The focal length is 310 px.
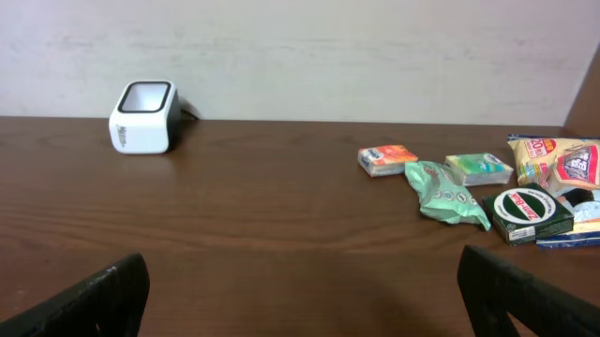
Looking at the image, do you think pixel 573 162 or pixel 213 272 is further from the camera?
pixel 573 162

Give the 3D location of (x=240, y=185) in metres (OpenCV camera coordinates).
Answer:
(-0.079, 0.026, 0.422)

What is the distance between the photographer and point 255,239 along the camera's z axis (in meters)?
0.336

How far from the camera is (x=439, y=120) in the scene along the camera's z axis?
0.615 metres

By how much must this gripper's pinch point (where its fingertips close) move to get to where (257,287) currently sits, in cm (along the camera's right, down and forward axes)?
(-3.7, 7.8, 18.8)

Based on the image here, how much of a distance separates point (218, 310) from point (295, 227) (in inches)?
4.89

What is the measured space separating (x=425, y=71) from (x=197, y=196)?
1.505 feet

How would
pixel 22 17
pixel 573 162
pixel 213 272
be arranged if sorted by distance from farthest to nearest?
pixel 22 17 > pixel 573 162 > pixel 213 272

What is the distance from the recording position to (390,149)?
18.46 inches

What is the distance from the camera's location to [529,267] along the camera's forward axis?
306 mm

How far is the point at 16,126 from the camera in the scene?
58.1cm

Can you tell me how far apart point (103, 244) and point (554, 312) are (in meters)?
0.375

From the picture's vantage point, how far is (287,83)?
22.68 inches

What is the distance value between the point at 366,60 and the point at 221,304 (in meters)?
0.468

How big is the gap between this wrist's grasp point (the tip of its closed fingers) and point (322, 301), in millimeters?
198

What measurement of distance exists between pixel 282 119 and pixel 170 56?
0.236m

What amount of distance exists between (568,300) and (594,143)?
19.54 inches

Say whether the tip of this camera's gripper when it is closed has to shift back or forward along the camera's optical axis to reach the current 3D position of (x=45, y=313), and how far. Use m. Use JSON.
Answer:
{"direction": "back", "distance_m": 0.032}

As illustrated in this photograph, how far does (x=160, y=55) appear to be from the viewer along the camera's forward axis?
549 mm

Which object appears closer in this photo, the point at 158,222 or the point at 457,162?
the point at 158,222

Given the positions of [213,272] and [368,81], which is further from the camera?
[368,81]

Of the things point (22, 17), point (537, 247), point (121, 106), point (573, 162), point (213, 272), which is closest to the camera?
point (213, 272)

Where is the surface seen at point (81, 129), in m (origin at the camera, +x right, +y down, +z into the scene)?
(-0.410, -0.071, 0.572)

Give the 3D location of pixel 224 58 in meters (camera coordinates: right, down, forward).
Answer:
(-0.132, -0.198, 0.552)

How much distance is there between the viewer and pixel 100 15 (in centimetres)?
51.3

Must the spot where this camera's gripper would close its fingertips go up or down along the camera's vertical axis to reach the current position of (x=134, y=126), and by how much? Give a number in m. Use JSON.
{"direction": "up", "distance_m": 0.095}

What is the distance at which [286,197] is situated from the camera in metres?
0.402
